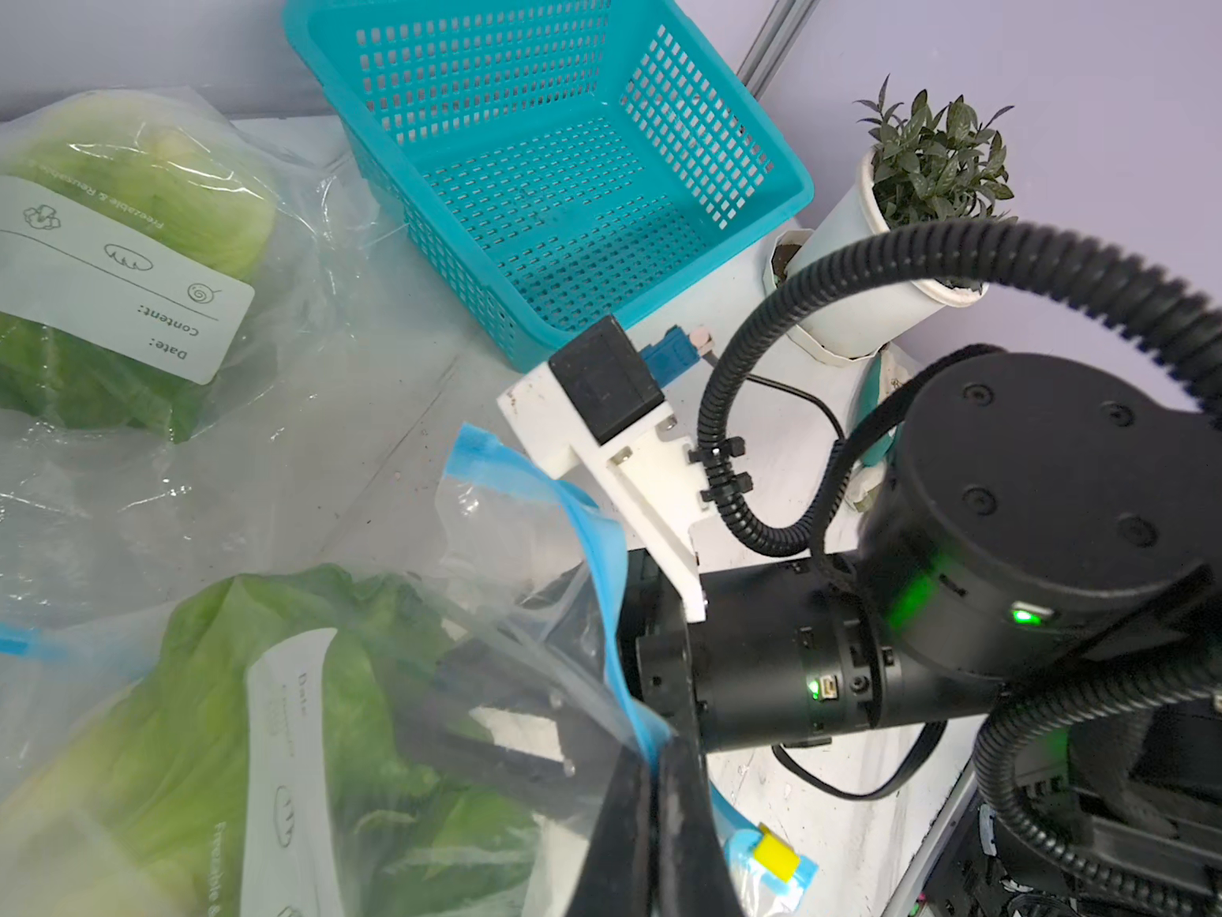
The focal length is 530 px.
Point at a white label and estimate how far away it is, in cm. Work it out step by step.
Position in the image: (98, 268)
Edges: (54, 327), (94, 211)
Apparent size = √((94 - 54)² + (327 - 211)²) = 123 px
Real size ≈ 5.3 cm
Distance from the camera = focal length · real size / apparent size = 530 · 5.3 / 123 = 22.8 cm
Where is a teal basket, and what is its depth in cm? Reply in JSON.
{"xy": [576, 159], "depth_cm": 51.5}
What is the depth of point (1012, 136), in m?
0.527
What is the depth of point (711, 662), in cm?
17.2
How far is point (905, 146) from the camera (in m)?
0.451
